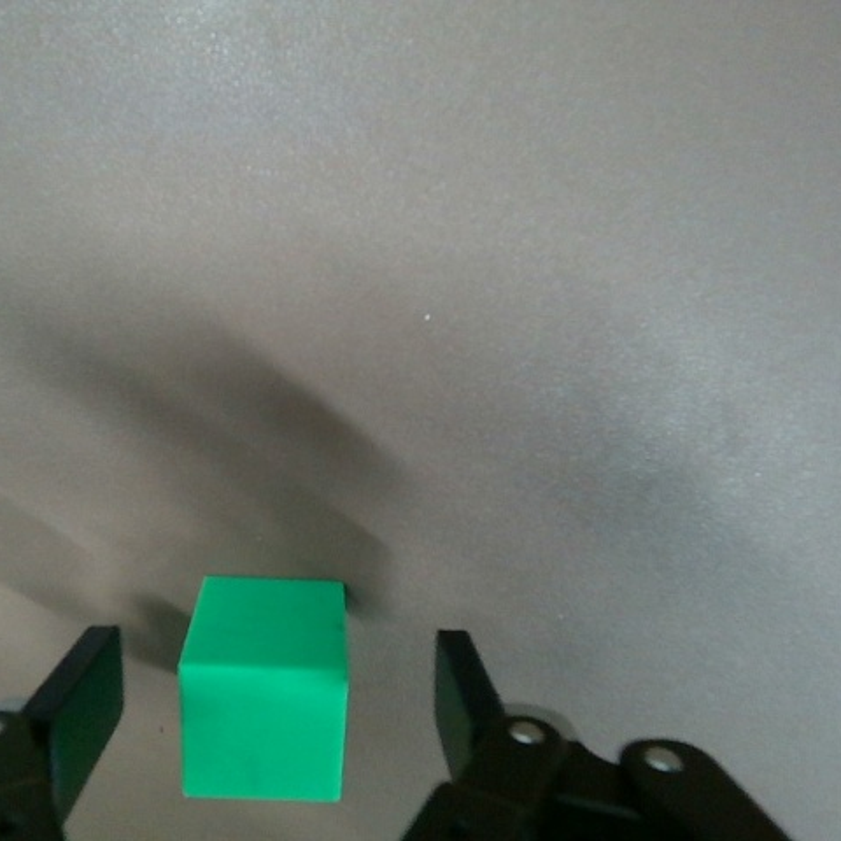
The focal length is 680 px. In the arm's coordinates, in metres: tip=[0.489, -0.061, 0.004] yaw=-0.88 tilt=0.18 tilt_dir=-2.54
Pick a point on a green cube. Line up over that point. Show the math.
Green cube: pixel (263, 664)
Spot straight below the gripper: (278, 684)
Error right in the image: about 0.001 m
Error up in the image: about 0.031 m
Image right, in the arm's axes = (cos(yaw), sin(yaw)) = (cos(-0.88), sin(-0.88)) = (0.637, -0.771)
Image up, in the arm's axes = (-sin(yaw), cos(yaw)) = (0.771, 0.637)
Move = error right * image right + error up * image up = 0.001 * (0.637, -0.771) + 0.031 * (0.771, 0.637) = (0.025, 0.019) m
Target = tip + move = (0.489, -0.061) + (0.025, 0.019) = (0.514, -0.042) m
Length of the move = sqrt(0.025^2 + 0.019^2) = 0.031 m
Already lined up (within 0.02 m)? 0.031 >= 0.02, so no
